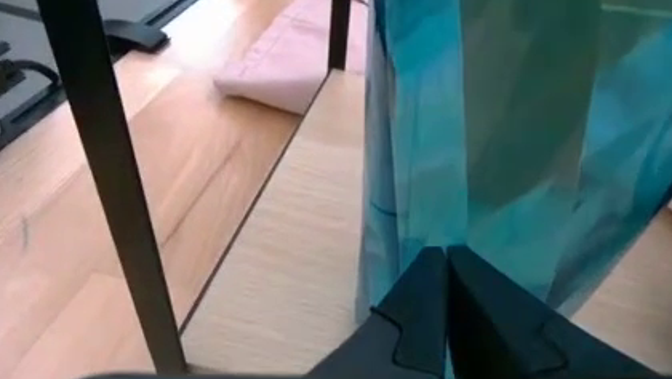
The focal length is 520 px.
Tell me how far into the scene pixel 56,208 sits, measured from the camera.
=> 27.2 centimeters
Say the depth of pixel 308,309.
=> 18.5 centimeters
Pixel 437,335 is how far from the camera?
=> 6.7 centimeters
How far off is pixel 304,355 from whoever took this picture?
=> 17.3 centimeters
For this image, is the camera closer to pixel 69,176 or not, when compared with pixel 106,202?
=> No
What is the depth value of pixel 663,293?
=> 20.1 centimeters
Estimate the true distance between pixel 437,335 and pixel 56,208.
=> 25.5 centimeters
